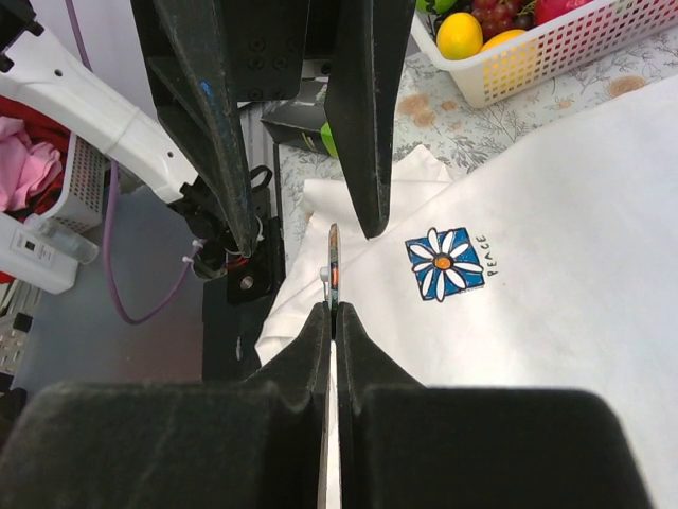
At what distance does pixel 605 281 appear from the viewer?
38.5 centimetres

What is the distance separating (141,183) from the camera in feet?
2.634

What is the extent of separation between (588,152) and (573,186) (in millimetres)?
47

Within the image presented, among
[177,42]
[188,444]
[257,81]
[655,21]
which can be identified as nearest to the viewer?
[188,444]

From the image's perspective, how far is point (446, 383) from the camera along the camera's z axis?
15.67 inches

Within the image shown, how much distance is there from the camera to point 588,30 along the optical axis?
18.12 inches

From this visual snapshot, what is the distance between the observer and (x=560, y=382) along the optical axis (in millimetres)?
360

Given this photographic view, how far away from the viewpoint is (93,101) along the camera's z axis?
40.8 cm

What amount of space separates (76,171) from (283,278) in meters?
0.487

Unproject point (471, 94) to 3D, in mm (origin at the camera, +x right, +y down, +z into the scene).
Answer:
(168, -208, 524)

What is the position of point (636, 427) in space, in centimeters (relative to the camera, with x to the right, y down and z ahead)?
(23.4, 13.3, 32.4)

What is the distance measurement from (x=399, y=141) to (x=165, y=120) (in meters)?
0.464

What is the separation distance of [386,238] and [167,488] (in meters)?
0.466

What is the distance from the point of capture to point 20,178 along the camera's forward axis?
0.723 meters

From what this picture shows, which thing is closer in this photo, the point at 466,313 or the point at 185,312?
the point at 466,313

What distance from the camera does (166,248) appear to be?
67.9 centimetres

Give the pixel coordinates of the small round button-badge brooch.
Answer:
(334, 266)

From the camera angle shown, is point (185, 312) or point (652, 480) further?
point (185, 312)
